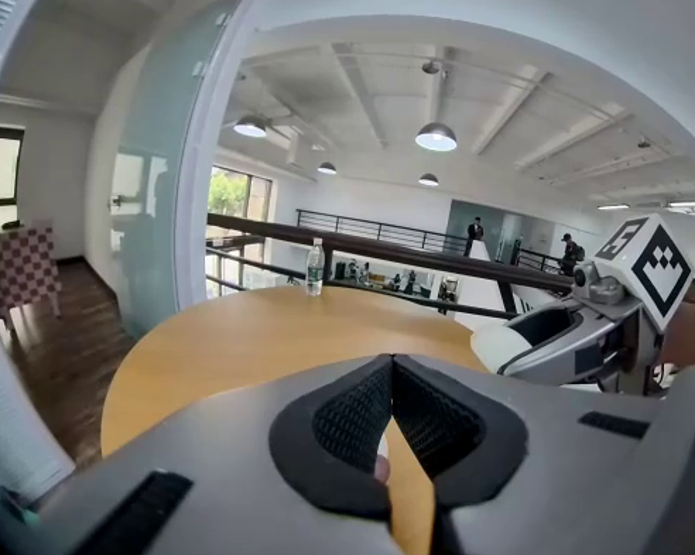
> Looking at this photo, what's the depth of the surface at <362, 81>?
In camera coordinates, the surface at <362, 81> has a depth of 2.97 meters.
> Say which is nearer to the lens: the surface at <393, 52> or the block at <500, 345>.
Of the surface at <393, 52> and the block at <500, 345>, the shallower in depth is the block at <500, 345>.
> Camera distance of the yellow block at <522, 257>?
No yellow block in view, so I can't say.
